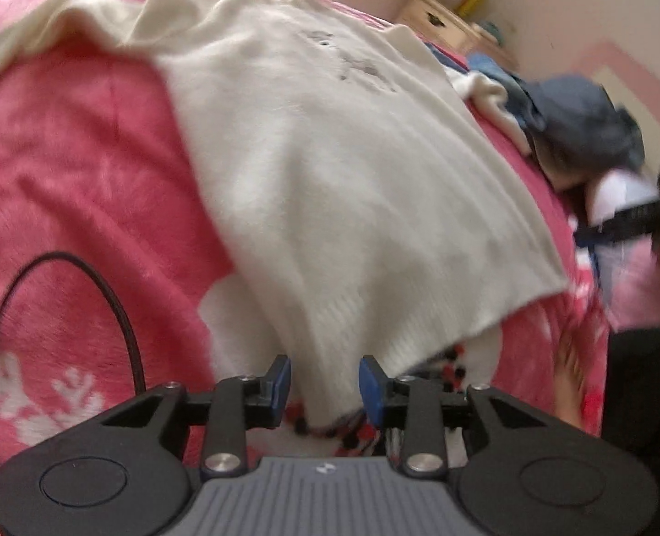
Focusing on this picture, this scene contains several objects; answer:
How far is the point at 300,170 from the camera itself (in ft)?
0.75

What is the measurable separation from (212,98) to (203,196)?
0.10 metres

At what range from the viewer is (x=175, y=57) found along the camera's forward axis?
24.2cm

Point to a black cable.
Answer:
(116, 299)

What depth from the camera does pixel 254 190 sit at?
0.647 feet

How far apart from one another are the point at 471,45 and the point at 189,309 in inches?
63.41

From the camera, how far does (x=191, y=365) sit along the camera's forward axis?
0.488 feet

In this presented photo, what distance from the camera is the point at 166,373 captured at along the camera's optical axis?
144 millimetres

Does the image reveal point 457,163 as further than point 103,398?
Yes

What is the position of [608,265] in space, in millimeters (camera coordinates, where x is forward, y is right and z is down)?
(434, 467, -11)

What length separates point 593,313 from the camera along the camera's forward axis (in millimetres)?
388

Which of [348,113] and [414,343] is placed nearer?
[414,343]

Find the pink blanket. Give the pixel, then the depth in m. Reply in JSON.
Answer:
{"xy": [70, 176], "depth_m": 0.163}

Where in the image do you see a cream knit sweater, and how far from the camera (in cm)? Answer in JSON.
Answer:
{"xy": [345, 189], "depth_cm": 24.1}

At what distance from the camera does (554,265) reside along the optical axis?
14.09 inches

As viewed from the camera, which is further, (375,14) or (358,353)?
(375,14)

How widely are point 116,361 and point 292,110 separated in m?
0.23

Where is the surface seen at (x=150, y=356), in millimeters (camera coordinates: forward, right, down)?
(144, -86, 41)

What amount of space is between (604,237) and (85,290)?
18.96 inches

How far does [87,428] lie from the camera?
5.8 centimetres
